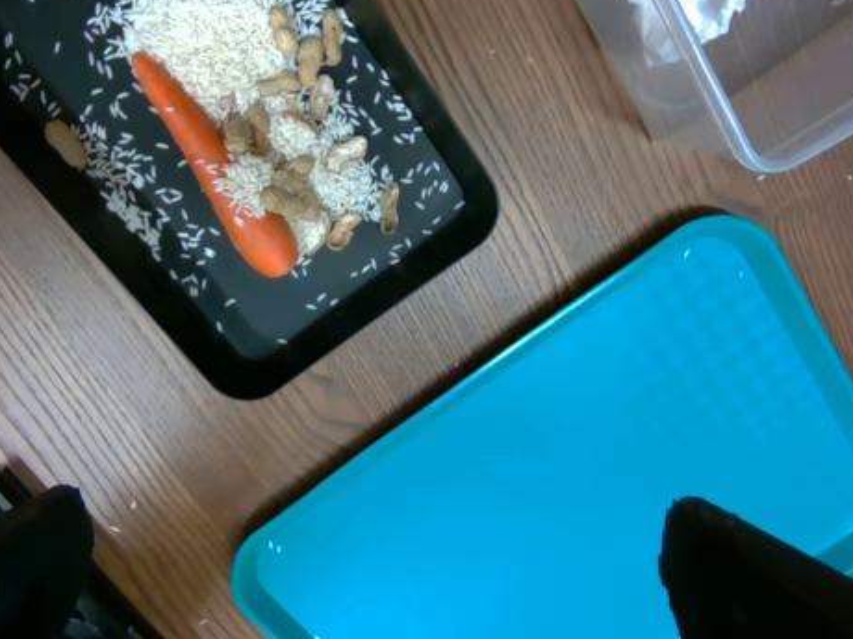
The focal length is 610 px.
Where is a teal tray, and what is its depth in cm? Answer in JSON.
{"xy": [675, 395], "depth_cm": 39.9}
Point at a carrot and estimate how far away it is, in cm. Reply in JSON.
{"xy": [262, 238], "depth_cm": 32.3}
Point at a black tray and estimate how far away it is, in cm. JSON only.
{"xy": [234, 339], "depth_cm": 36.5}
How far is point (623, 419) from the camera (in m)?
0.401
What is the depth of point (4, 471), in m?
0.376
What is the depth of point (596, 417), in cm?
39.9
